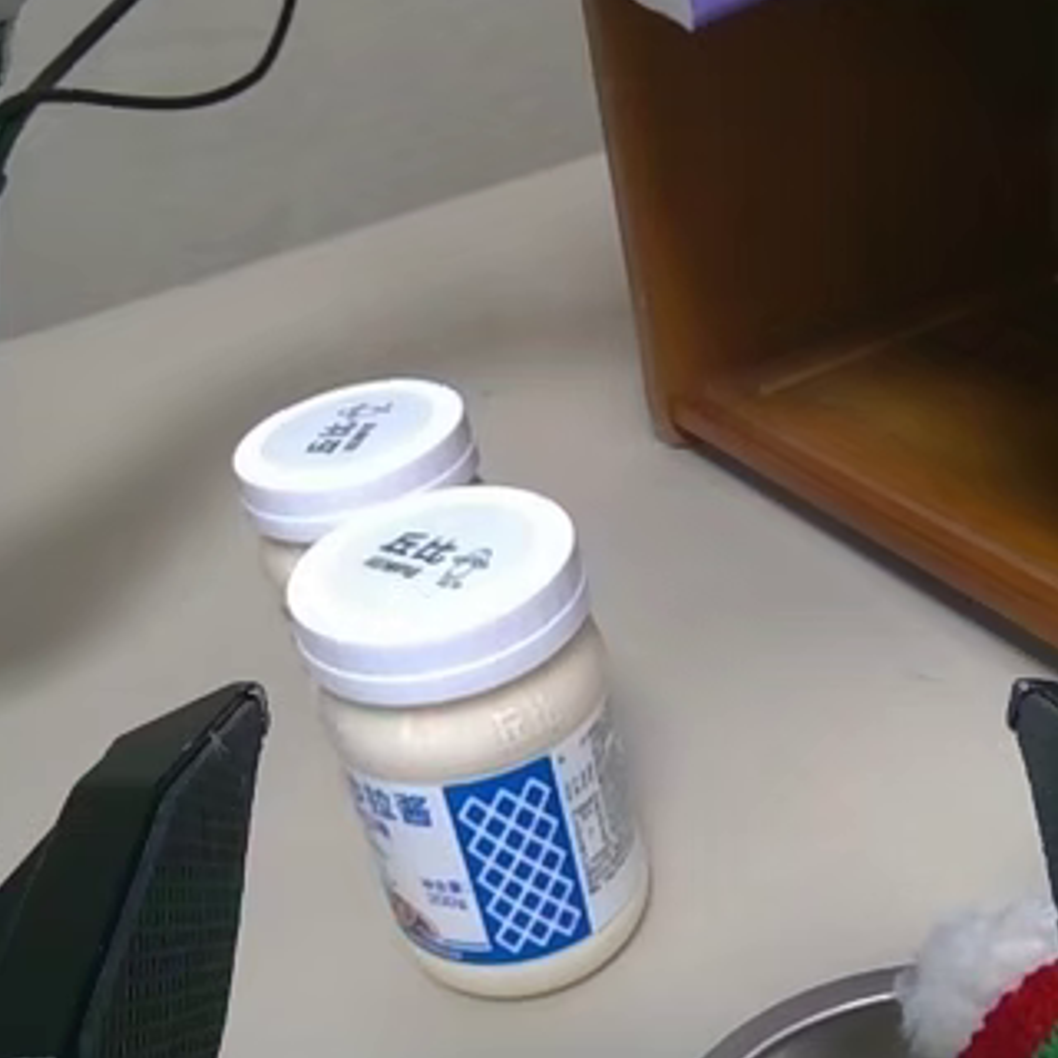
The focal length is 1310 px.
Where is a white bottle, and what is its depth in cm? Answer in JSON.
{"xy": [441, 613], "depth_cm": 23.7}
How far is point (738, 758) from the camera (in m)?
0.329
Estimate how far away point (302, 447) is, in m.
0.306
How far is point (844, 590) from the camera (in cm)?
37.7
